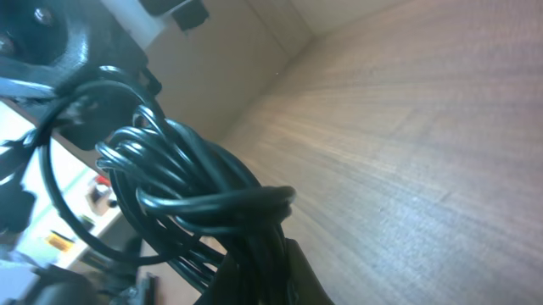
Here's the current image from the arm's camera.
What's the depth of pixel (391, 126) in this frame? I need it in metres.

Roughly 0.335 metres

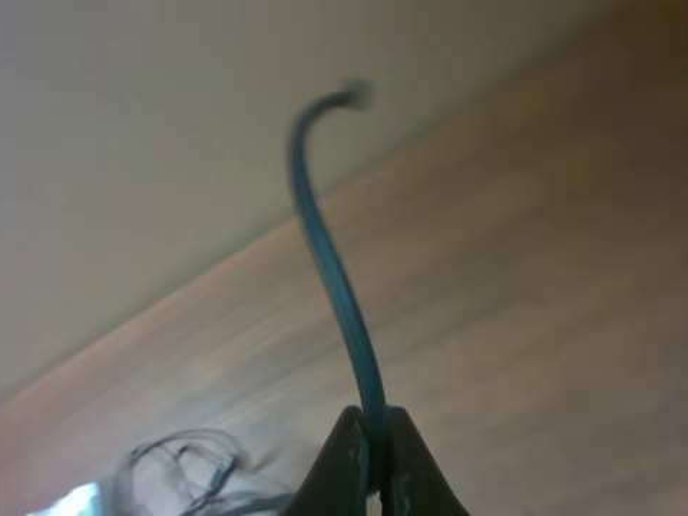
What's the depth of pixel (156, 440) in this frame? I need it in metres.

Roughly 0.628 metres

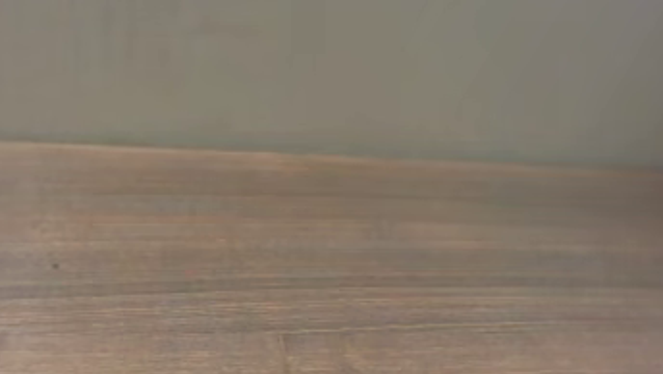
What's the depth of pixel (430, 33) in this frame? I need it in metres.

Roughly 0.629 metres

